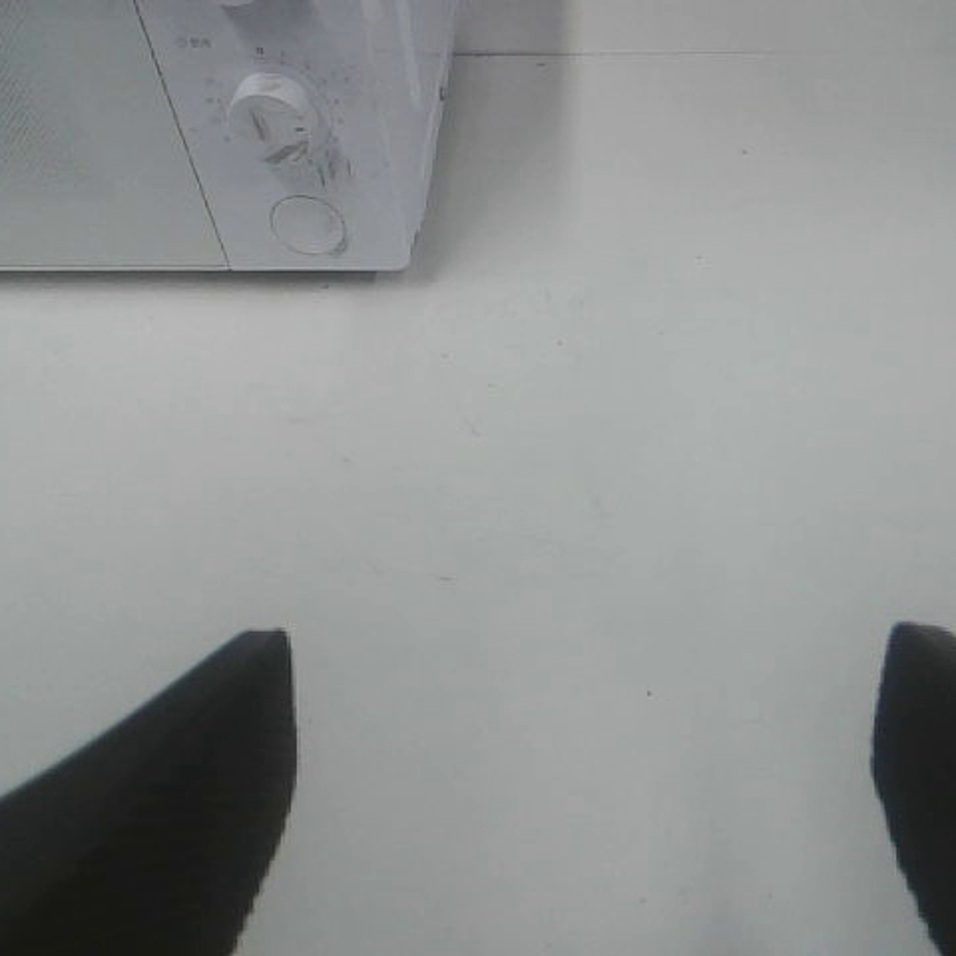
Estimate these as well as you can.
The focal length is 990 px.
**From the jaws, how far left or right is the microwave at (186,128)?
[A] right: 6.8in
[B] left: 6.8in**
[B] left: 6.8in

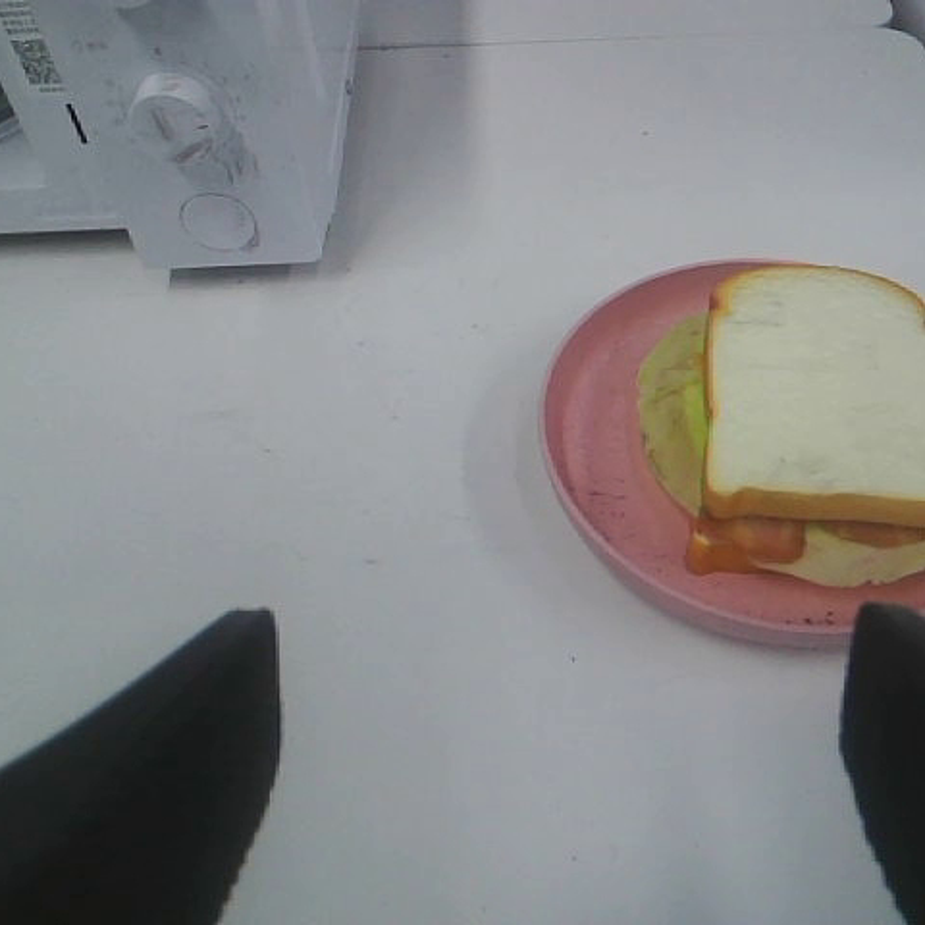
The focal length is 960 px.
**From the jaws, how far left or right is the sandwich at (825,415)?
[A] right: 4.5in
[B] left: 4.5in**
[A] right: 4.5in

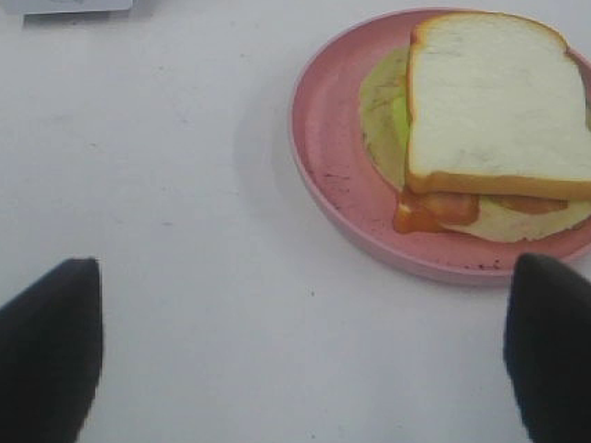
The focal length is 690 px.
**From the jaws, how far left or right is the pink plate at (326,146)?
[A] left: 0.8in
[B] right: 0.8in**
[B] right: 0.8in

